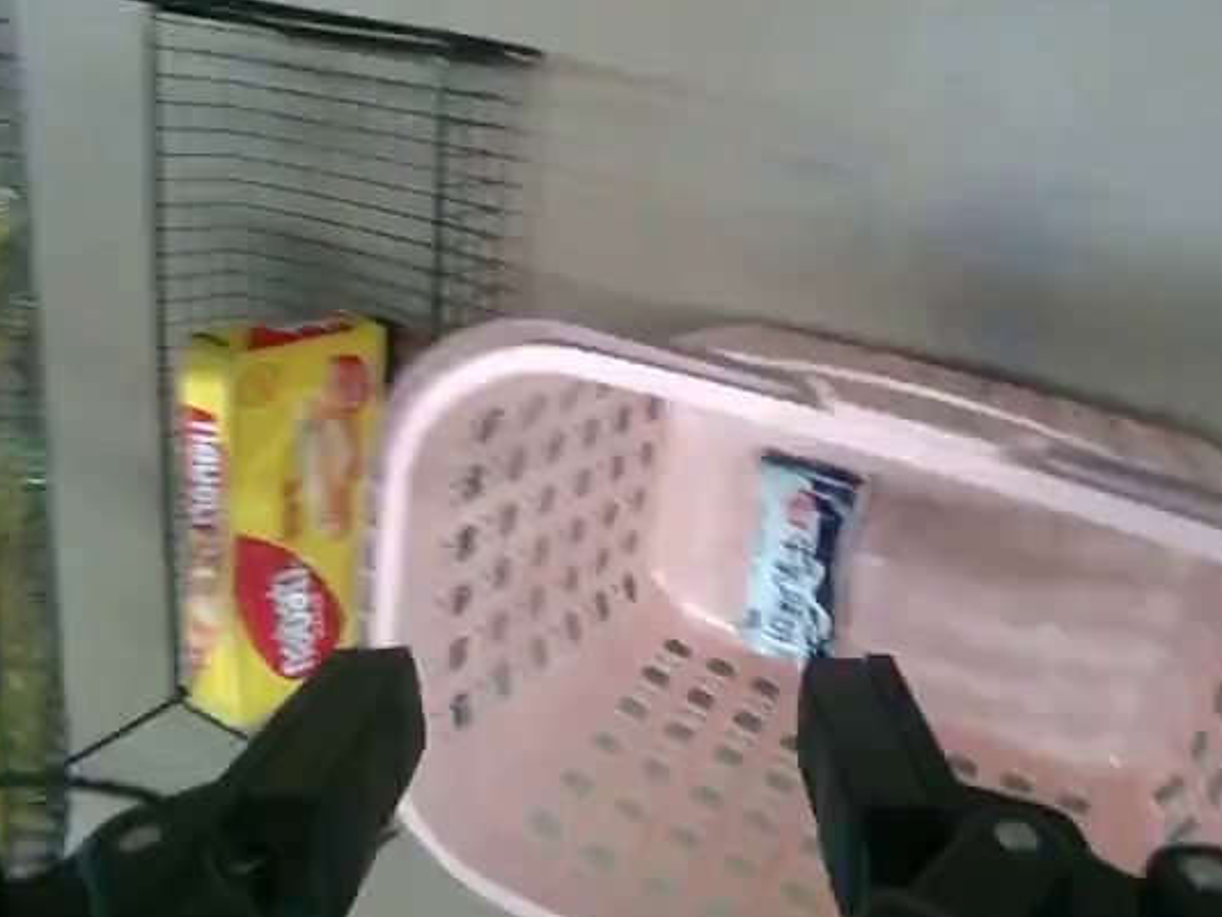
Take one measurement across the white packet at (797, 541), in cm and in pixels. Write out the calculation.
Real span ≈ 8.8 cm
Opposite edges: (775, 655), (812, 464)
Apparent span = √((812 - 775)² + (655 - 464)²) = 195 px
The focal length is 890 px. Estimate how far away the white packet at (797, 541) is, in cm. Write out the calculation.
Distance from the camera = focal length × real span / apparent span = 890 × 8.8 / 195 = 40.2 cm
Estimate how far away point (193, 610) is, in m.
0.429
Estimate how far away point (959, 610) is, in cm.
37.7
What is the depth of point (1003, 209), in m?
0.339
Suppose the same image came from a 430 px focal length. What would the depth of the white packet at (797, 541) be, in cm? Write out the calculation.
Distance from the camera = focal length × real span / apparent span = 430 × 8.8 / 195 = 19.4 cm
